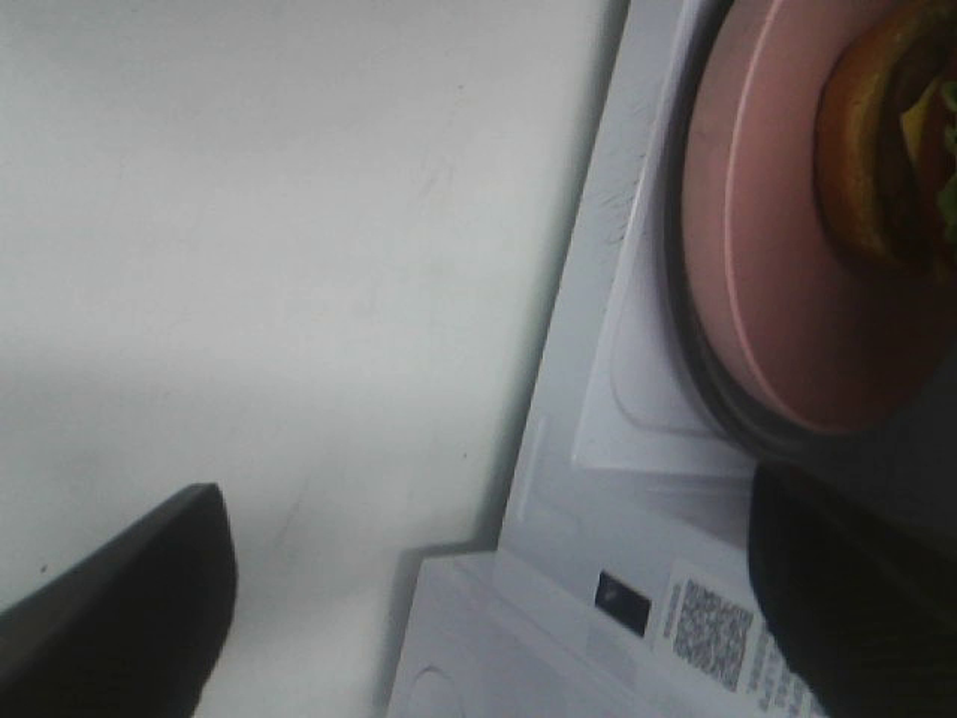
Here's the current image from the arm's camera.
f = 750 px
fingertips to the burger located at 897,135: 21.3 centimetres.
